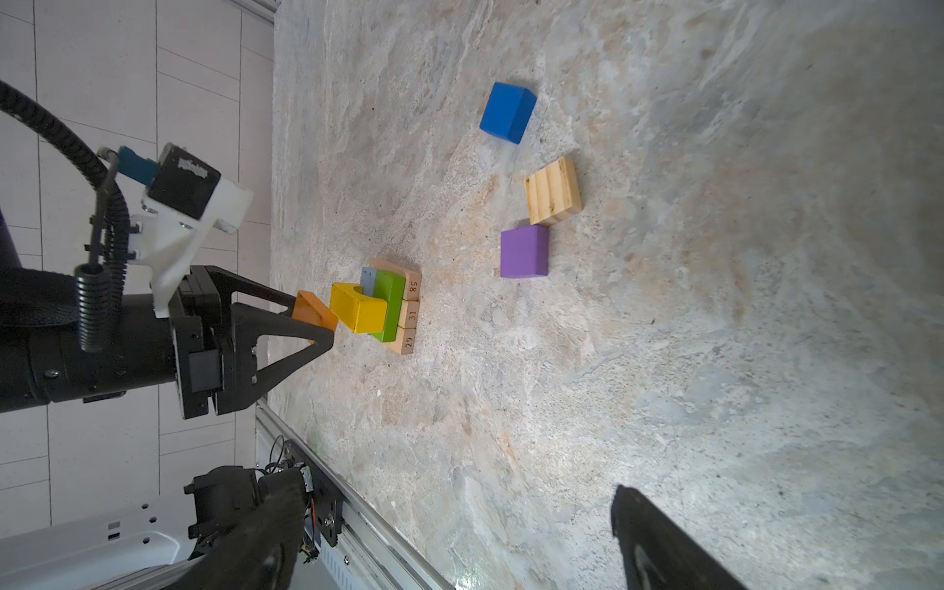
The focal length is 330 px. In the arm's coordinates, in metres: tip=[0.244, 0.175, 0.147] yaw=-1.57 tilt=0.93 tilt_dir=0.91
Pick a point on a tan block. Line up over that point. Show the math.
Tan block: pixel (552, 191)
Going straight down, the gripper lands at: (624, 420)
Offset right in the image ≈ -0.032 m
Offset up in the image ≈ 0.129 m
Image right, in the arm's axes = (cos(yaw), sin(yaw)) = (cos(-1.57), sin(-1.57)) = (0.001, -1.000)
Image up, in the arm's axes = (-sin(yaw), cos(yaw)) = (1.000, 0.001)
Move = offset right · image right + offset up · image up = -0.032 · (0.001, -1.000) + 0.129 · (1.000, 0.001) = (0.129, 0.032) m
New position = tip + move = (0.244, 0.175) + (0.129, 0.032) = (0.373, 0.207) m
Distance to move = √(0.129² + 0.032²) = 0.133 m
Lined up before moving (within 0.02 m)? 0.133 ≥ 0.02, so no
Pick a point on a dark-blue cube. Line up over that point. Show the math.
Dark-blue cube: pixel (509, 107)
Going straight down, the gripper lands at: (624, 420)
Offset right in the image ≈ -0.062 m
Offset up in the image ≈ 0.191 m
Image right, in the arm's axes = (cos(yaw), sin(yaw)) = (cos(-1.57), sin(-1.57)) = (0.001, -1.000)
Image up, in the arm's axes = (-sin(yaw), cos(yaw)) = (1.000, 0.001)
Move = offset right · image right + offset up · image up = -0.062 · (0.001, -1.000) + 0.191 · (1.000, 0.001) = (0.191, 0.062) m
New position = tip + move = (0.244, 0.175) + (0.191, 0.062) = (0.435, 0.237) m
Distance to move = √(0.191² + 0.062²) = 0.201 m
Lined up before moving (within 0.02 m)? 0.201 ≥ 0.02, so no
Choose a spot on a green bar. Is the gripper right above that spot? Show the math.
Green bar: pixel (391, 283)
Going straight down, the gripper lands at: (624, 420)
Offset right in the image ≈ -0.191 m
Offset up in the image ≈ 0.090 m
Image right, in the arm's axes = (cos(yaw), sin(yaw)) = (cos(-1.57), sin(-1.57)) = (0.001, -1.000)
Image up, in the arm's axes = (-sin(yaw), cos(yaw)) = (1.000, 0.001)
Move = offset right · image right + offset up · image up = -0.191 · (0.001, -1.000) + 0.090 · (1.000, 0.001) = (0.090, 0.191) m
New position = tip + move = (0.244, 0.175) + (0.090, 0.191) = (0.334, 0.366) m
Distance to move = √(0.090² + 0.191²) = 0.211 m
Lined up (within 0.02 m)? 0.211 ≥ 0.02, so no
